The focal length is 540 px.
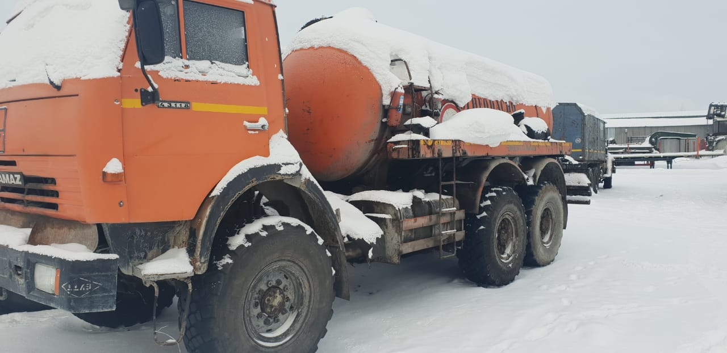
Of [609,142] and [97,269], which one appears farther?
[609,142]

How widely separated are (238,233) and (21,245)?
134 centimetres

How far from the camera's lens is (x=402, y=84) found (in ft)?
18.4

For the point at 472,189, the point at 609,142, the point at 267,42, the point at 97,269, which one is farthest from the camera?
the point at 609,142

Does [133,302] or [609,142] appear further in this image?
[609,142]

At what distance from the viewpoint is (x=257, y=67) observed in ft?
12.5

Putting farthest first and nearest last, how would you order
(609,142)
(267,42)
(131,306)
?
(609,142)
(131,306)
(267,42)

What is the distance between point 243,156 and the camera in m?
3.67

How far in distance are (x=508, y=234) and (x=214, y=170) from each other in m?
4.40

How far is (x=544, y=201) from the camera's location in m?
7.70

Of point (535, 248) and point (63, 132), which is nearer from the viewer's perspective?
point (63, 132)

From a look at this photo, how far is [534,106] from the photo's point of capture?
8.62 meters

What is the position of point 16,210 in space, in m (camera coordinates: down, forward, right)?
(0.23, 3.64, -2.37)

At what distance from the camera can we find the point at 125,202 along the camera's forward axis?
3.18m

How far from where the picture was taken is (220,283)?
346 cm

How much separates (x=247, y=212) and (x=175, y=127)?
0.96 m

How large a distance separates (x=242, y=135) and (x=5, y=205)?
5.71 ft

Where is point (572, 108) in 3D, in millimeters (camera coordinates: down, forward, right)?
(-2556, 19984, 7815)

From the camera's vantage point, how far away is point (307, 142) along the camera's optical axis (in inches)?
204

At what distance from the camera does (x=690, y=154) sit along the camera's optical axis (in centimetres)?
2598

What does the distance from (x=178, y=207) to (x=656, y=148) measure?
119 ft

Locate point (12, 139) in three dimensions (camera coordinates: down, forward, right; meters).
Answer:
(-0.25, 3.53, -2.32)

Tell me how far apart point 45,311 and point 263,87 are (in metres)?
3.46
